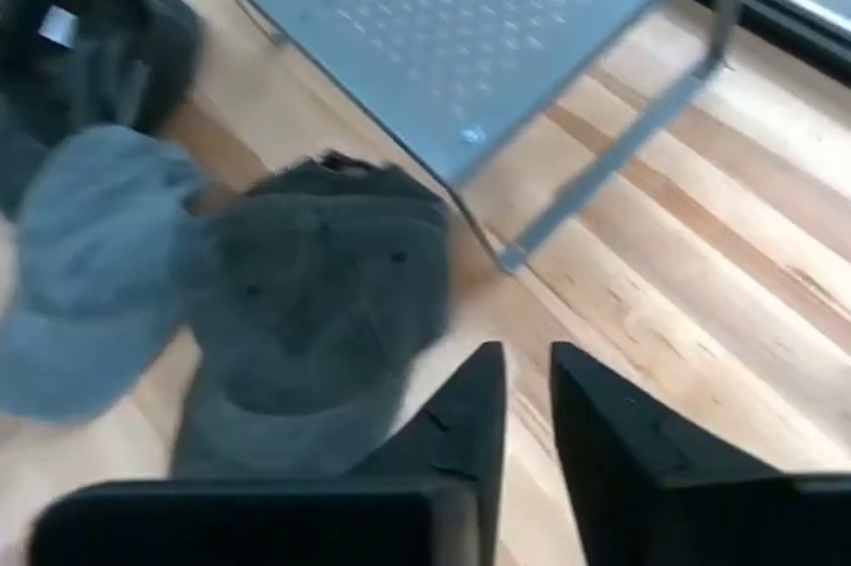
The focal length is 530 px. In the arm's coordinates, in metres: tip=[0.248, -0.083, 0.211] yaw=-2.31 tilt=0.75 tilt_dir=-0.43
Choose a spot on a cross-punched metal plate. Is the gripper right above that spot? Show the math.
Cross-punched metal plate: pixel (451, 50)
Going straight down, the gripper lands at: (604, 429)
Error right in the picture: about -0.050 m
Error up in the picture: about 0.166 m
Picture right, in the arm's axes = (cos(yaw), sin(yaw)) = (cos(-2.31), sin(-2.31)) = (-0.674, -0.739)
Picture up, in the arm's axes = (-sin(yaw), cos(yaw)) = (0.739, -0.674)
Move = error right * picture right + error up * picture up = -0.050 * (-0.674, -0.739) + 0.166 * (0.739, -0.674) = (0.156, -0.075) m
Target = tip + move = (0.248, -0.083) + (0.156, -0.075) = (0.404, -0.158) m
Distance to move = sqrt(0.156^2 + (-0.075)^2) = 0.173 m
Lined up (within 0.02 m)? 0.173 >= 0.02, so no
